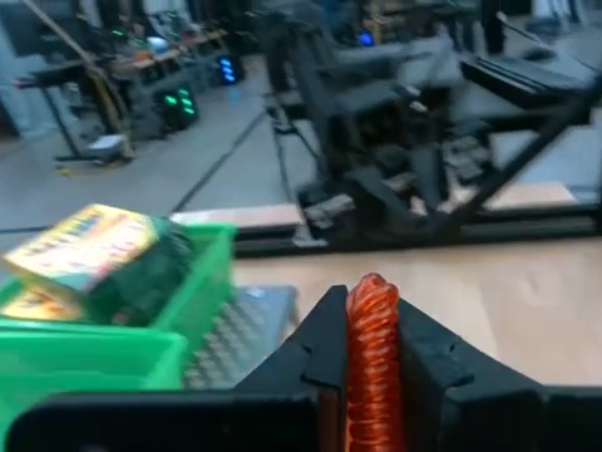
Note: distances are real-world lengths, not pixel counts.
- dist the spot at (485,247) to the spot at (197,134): 448.7 cm
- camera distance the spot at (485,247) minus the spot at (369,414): 49.0 cm
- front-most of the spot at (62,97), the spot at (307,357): The spot at (307,357)
